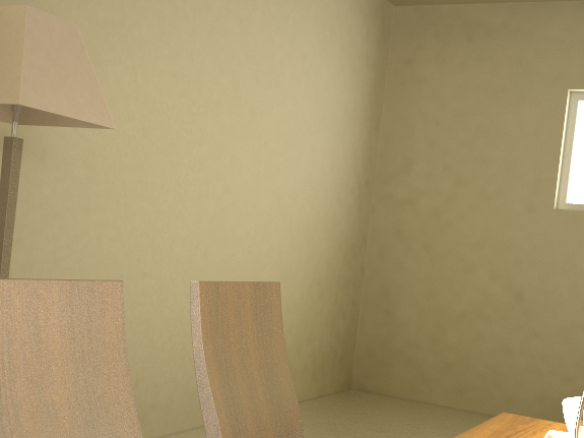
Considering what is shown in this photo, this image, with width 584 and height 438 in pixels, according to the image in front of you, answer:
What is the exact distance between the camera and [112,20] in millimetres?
4054

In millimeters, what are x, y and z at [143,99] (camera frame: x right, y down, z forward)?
(-709, -570, 4311)

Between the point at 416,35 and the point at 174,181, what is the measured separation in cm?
311

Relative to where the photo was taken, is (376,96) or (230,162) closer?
(230,162)

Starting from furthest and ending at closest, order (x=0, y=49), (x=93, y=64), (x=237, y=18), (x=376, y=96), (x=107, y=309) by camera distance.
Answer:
(x=376, y=96), (x=237, y=18), (x=93, y=64), (x=0, y=49), (x=107, y=309)

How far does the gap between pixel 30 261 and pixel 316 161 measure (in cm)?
276

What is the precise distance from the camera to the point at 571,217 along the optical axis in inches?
252

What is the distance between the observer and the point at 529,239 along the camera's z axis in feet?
21.4

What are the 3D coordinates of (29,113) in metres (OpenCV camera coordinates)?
(-1.00, -0.40, 3.41)

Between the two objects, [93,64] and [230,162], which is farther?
[230,162]

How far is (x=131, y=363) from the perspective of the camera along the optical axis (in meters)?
4.39

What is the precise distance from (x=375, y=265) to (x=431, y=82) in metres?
1.45

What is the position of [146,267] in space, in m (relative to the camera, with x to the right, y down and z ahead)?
(-0.72, 0.24, 4.44)

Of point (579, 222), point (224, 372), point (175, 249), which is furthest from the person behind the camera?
point (579, 222)

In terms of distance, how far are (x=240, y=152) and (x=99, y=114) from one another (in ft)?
6.68

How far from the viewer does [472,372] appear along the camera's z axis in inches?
261

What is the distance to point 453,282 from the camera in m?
6.74

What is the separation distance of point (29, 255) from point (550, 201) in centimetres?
404

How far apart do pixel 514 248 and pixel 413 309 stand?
875 millimetres

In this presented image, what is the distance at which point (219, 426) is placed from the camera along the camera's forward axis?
5.10 feet

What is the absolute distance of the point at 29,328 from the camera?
119 cm

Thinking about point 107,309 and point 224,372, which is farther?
point 224,372

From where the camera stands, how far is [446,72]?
689cm
